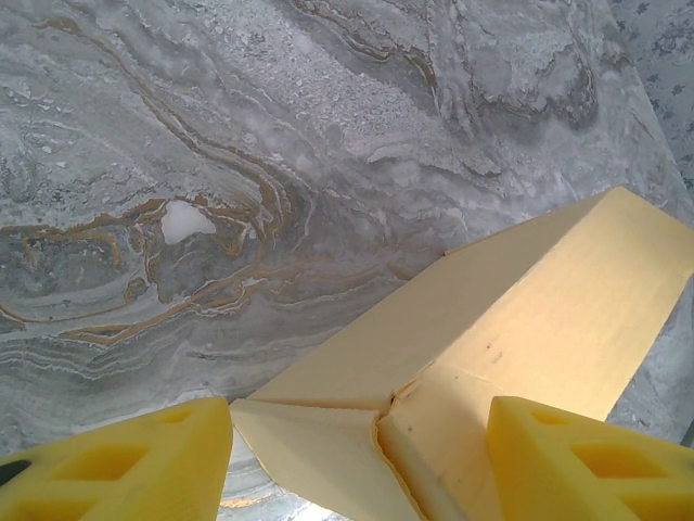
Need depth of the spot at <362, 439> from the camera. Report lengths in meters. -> Approx. 0.093m.
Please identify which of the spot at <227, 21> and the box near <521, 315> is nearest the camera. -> The box near <521, 315>.
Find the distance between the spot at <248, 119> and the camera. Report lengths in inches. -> Approx. 8.1in.
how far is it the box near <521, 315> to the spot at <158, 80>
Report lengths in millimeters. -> Approx. 175mm.
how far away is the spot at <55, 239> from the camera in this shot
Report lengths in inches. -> Approx. 5.9in.
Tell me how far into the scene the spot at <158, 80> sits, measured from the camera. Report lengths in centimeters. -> Approx. 18.5cm.
